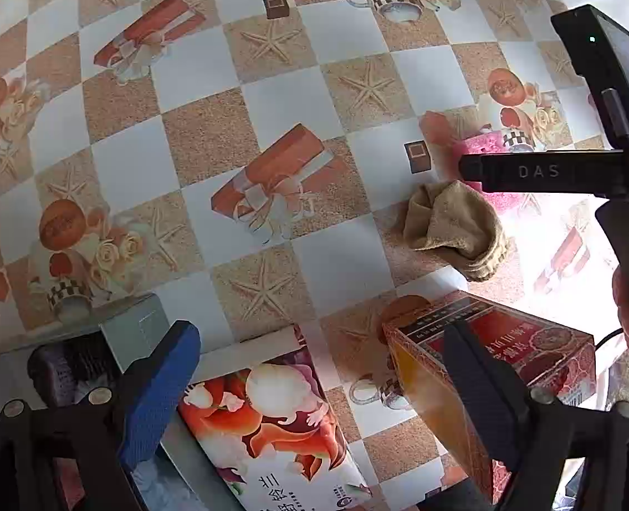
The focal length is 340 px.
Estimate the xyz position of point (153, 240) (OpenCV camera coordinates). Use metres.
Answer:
(-0.121, -0.010, 0.238)

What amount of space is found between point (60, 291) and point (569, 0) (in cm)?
69.0

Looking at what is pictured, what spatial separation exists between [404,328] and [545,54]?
0.34m

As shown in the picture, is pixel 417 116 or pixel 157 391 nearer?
pixel 157 391

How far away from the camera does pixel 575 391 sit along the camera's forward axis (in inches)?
5.02

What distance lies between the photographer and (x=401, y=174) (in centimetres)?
25.9

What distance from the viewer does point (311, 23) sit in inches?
9.34

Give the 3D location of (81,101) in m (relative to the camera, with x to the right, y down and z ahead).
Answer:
(-0.198, -0.125, 0.216)

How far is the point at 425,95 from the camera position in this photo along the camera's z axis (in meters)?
0.26

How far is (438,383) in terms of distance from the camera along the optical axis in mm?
175

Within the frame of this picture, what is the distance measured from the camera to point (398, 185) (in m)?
0.26

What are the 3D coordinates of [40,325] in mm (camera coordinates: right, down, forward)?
(-244, 67, 227)

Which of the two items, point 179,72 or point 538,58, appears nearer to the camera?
point 179,72

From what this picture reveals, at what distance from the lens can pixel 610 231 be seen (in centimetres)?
13.9

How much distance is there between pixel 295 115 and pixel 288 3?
0.357ft

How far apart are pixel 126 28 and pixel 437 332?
1.146ft

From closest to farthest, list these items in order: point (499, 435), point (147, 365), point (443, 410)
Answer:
1. point (499, 435)
2. point (147, 365)
3. point (443, 410)

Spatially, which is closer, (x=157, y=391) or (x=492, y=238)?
(x=157, y=391)

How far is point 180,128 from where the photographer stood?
0.764ft

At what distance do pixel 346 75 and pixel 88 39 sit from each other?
23.8cm

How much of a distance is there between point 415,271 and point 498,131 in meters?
0.15

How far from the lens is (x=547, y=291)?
29.2cm

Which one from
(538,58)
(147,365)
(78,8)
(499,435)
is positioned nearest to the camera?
(499,435)
